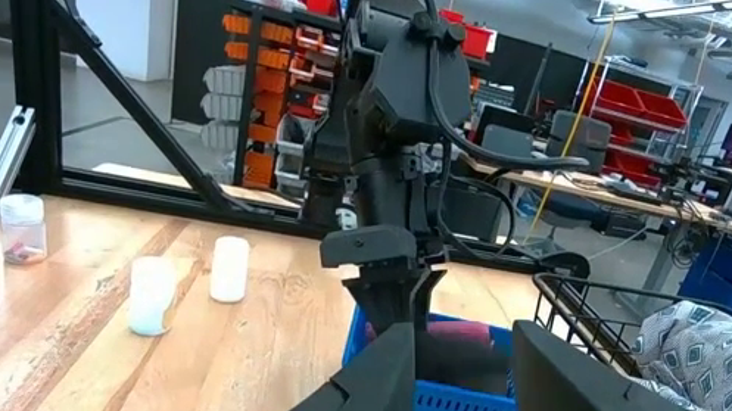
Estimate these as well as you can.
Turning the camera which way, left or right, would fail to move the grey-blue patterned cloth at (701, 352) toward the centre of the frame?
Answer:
left
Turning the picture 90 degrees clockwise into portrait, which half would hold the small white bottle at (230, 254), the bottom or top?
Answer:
top
